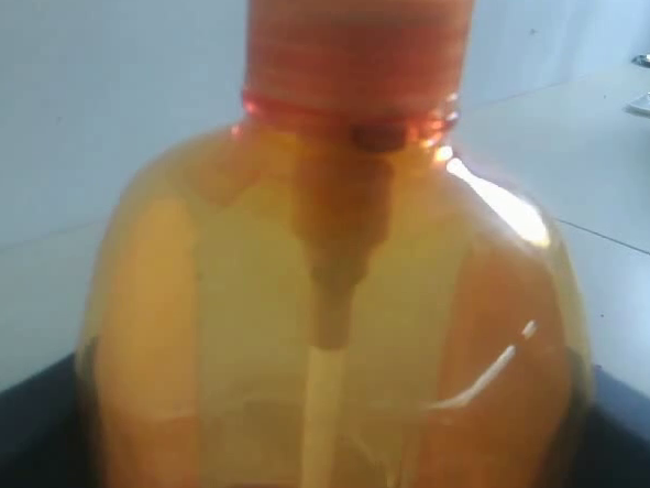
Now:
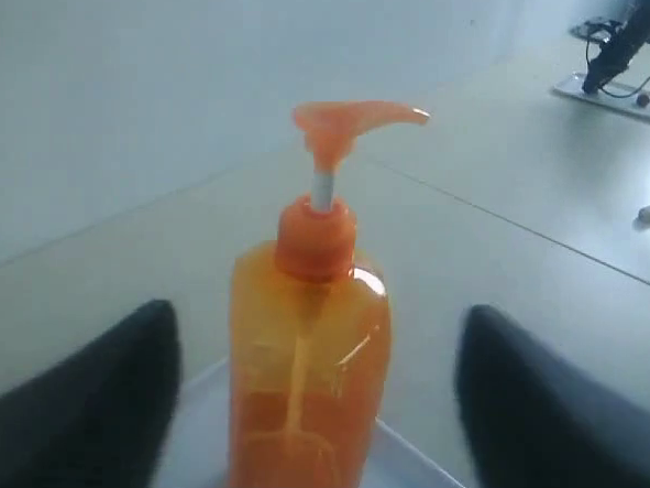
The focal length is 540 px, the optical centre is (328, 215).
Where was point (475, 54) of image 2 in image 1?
[535, 70]
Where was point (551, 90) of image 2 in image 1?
[627, 108]
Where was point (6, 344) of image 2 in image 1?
out of view
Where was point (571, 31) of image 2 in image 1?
[633, 60]
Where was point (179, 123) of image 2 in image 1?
[179, 106]
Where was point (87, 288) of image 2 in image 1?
[26, 310]
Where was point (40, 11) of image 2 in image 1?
out of view
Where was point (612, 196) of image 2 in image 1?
out of view
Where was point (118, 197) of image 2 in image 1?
[92, 197]
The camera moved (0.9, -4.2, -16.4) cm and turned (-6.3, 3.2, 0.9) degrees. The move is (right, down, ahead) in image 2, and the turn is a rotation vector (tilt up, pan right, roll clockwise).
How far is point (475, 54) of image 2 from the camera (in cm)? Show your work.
In image 1: (535, 70)
Lens distortion: small
Corrected for the turn = (535, 70) rotated by (6.3, -3.2, -0.9) degrees = (505, 5)
Parallax in y = 5 − 54 = -49 px
Pixels from centre = 5 − 215 = -210 px
Depth = (focal length × move down − pixels from centre × move ahead) / parallax = (540 × (-4.2) − (-210) × (-16.4)) / (-49) = (-2268 − 3444) / (-49) = -5712 / (-49) = 116.6 cm
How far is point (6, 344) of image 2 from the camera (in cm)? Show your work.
In image 1: out of view, so can't triangulate
Estimated depth ≈ 46.1 cm
